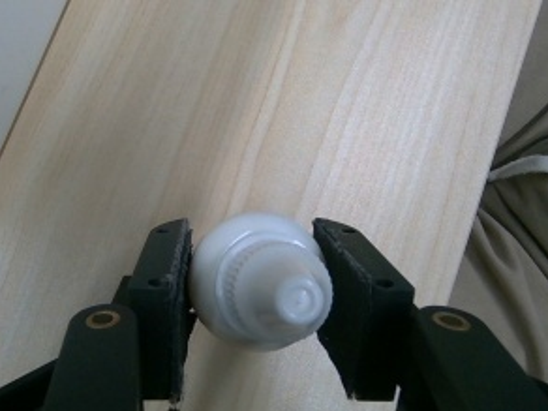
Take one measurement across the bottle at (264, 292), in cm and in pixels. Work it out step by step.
Real size ~ 2.9 cm
Edges: (228, 220), (290, 344)
Size in pixels = sqrt((290 - 228)**2 + (344 - 220)**2) = 139 px
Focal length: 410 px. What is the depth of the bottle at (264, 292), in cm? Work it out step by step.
Distance from the camera = focal length * real size / size in pixels = 410 * 2.9 / 139 = 8.6 cm
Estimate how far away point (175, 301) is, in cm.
7.8
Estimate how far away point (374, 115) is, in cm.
14.6
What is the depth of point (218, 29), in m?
0.144
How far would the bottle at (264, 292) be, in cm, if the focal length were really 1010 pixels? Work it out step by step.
Distance from the camera = focal length * real size / size in pixels = 1010 * 2.9 / 139 = 21.1 cm
